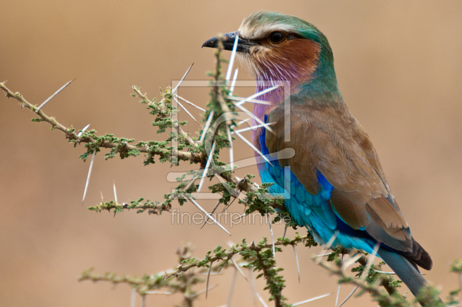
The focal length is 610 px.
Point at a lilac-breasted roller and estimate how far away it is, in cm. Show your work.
Location: (323, 145)
Endpoints: (251, 16), (415, 293)
Span in pixels = sqrt((415 - 251)^2 + (293 - 16)^2) = 322 px
True span: about 27.9 cm
Depth = focal length * true span / span in pixels = 610 * 27.9 / 322 = 52.9 cm
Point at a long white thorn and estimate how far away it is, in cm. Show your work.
Location: (88, 175)
Endpoints: (82, 204), (94, 148)
Span in pixels = sqrt((94 - 82)^2 + (204 - 148)^2) = 57 px
True span: about 4.1 cm
Depth = focal length * true span / span in pixels = 610 * 4.1 / 57 = 43.9 cm
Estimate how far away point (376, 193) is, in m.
0.51
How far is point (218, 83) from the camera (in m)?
0.36
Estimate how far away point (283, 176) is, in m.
0.53
